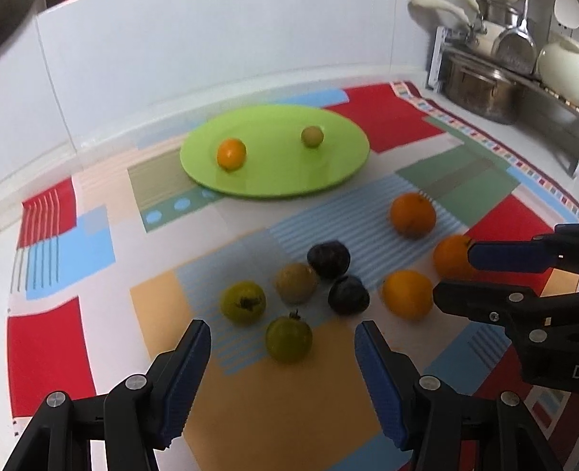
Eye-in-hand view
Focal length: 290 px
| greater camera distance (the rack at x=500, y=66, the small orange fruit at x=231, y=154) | The rack. |
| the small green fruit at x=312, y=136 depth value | 32.0 cm. |
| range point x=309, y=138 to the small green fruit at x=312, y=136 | 0.4 cm. |
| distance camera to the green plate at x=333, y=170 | 29.0 cm. |
